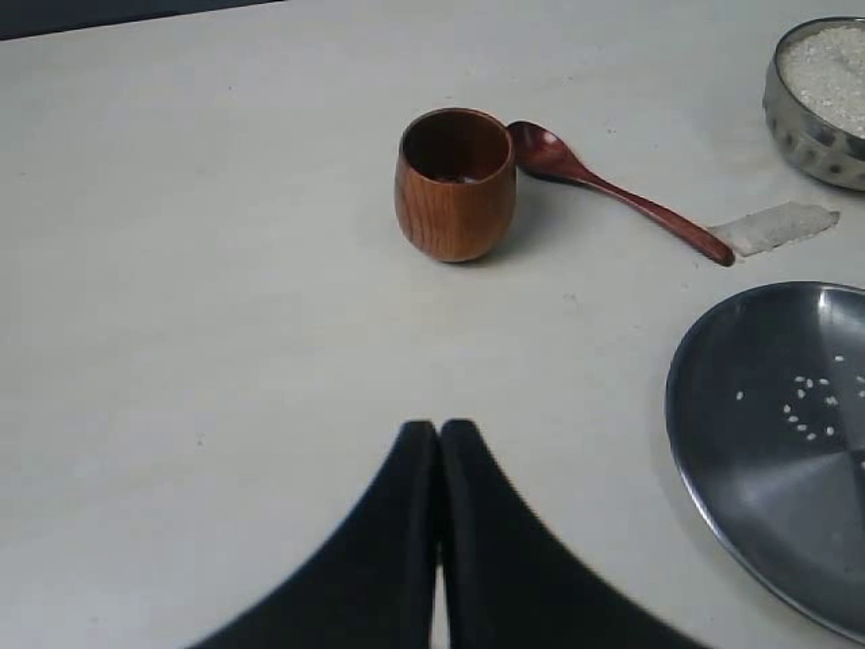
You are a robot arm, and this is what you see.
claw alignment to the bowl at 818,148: right by 25 cm / up by 1 cm
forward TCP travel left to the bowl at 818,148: 35 cm
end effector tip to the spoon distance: 38 cm
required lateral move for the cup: right
